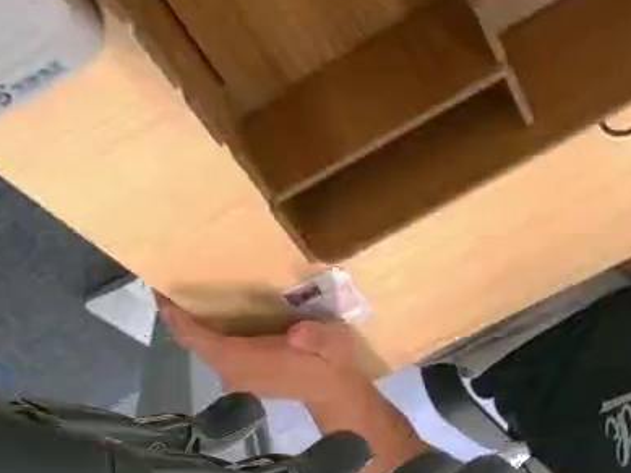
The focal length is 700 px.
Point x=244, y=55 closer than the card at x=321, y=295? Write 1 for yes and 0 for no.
1
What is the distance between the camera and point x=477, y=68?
10.1 inches
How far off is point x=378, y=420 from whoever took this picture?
21.9 inches
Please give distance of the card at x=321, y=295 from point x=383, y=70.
11.9 inches
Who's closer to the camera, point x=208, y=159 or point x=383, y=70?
point x=383, y=70
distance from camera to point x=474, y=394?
38.6 inches
